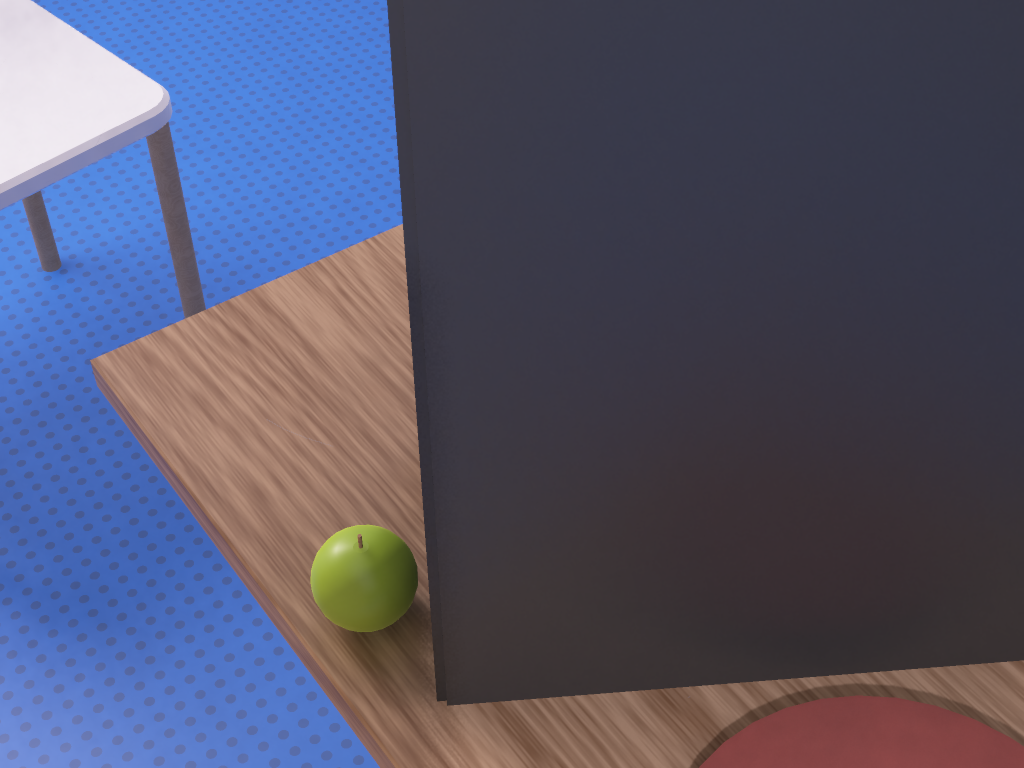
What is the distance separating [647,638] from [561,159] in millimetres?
336

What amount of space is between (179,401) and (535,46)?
0.556m

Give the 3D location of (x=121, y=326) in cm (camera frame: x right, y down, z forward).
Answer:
(-54.1, -8.0, 205.9)

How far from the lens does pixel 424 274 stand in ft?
2.074

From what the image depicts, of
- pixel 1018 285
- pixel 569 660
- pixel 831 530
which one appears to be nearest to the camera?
pixel 1018 285

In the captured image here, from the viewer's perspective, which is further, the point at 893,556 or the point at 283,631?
the point at 283,631

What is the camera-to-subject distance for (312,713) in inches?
63.48

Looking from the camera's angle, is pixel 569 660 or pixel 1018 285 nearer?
pixel 1018 285

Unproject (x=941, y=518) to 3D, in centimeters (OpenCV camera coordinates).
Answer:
(22.6, 7.1, 78.0)

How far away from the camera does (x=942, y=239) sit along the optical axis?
644mm

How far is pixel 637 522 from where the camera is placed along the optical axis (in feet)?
2.495

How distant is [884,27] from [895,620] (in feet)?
1.288

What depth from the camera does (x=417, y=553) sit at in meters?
0.942

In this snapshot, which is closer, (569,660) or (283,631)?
(569,660)

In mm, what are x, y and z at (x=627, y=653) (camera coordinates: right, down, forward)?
(65, 153, 841)

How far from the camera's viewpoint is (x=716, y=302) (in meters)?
0.658

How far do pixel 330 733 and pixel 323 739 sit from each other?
0.010 meters

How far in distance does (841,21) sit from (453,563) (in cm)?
34.7

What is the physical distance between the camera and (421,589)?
36.29 inches

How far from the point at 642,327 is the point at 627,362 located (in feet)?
0.072

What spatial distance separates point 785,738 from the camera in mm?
828

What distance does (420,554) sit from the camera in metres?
0.942

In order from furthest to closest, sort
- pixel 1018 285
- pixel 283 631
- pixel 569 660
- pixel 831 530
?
pixel 283 631 → pixel 569 660 → pixel 831 530 → pixel 1018 285
